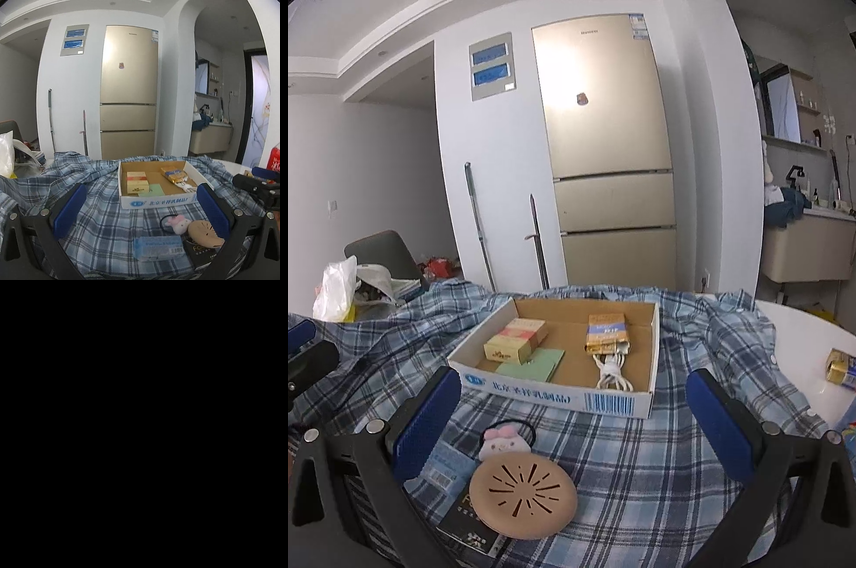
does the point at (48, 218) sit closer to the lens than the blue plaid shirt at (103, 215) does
yep

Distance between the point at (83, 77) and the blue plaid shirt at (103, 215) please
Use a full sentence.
The segment joining the point at (83, 77) and the blue plaid shirt at (103, 215) has a length of 1629 mm.

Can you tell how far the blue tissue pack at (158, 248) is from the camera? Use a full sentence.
From the viewpoint of this photo, the blue tissue pack at (158, 248) is 153 mm away.

